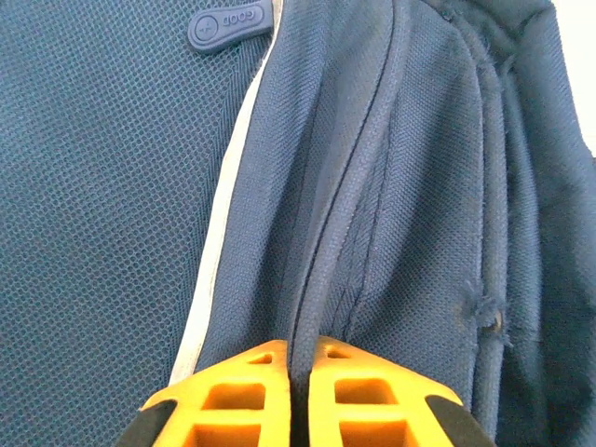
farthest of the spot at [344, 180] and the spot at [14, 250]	the spot at [14, 250]
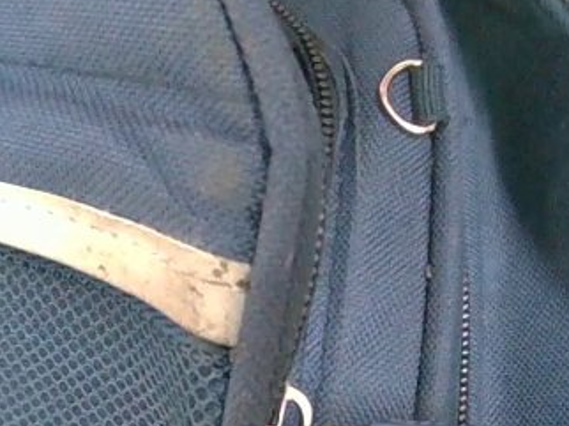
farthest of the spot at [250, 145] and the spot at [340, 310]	the spot at [340, 310]
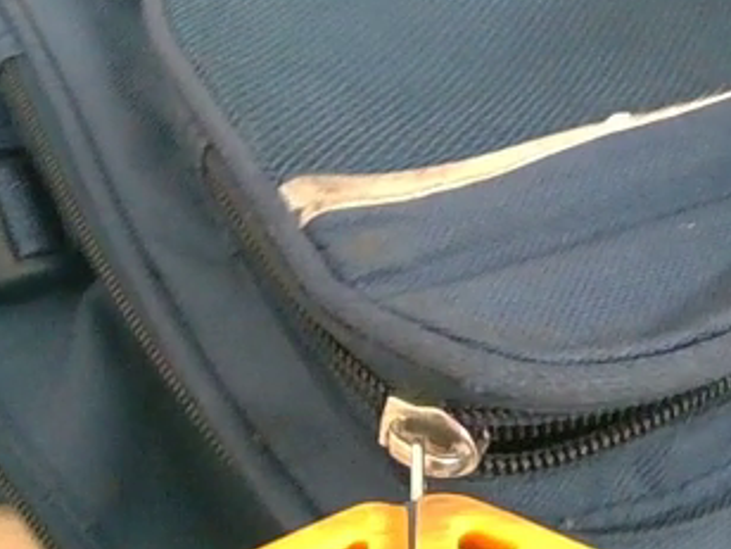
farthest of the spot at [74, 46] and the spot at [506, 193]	the spot at [74, 46]
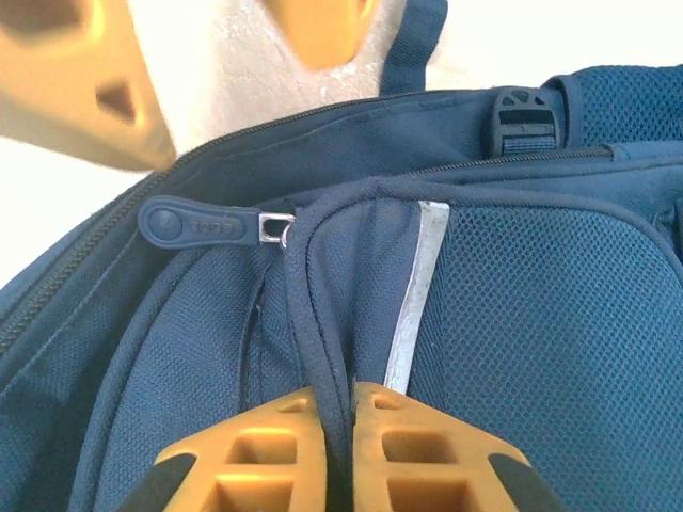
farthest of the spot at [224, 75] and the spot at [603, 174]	the spot at [224, 75]
